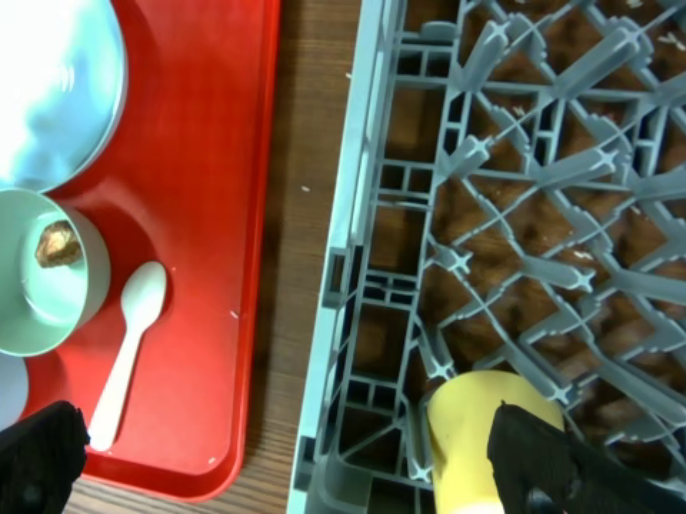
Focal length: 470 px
Check whether the small brown food scrap sits less than 60 cm away from the jaw tips. Write 1 for yes and 0 for no.
Answer:
1
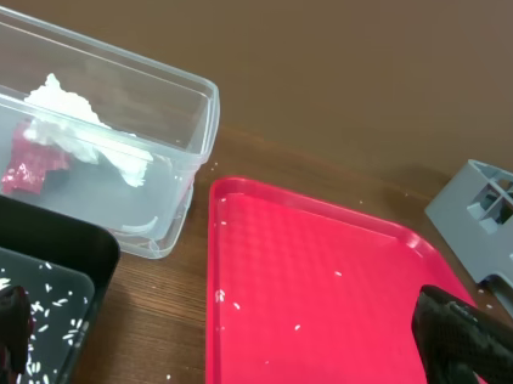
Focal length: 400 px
Check whether the white tissue sits less than 10 cm away from the jaw tips. Write 1 for yes and 0 for no.
Answer:
0
